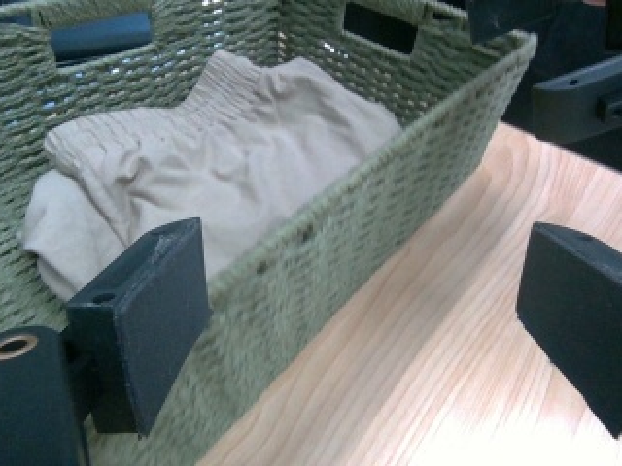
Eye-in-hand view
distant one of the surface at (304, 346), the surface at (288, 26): the surface at (288, 26)
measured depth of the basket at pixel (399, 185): 227mm
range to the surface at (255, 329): 175mm
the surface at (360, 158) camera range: 354mm
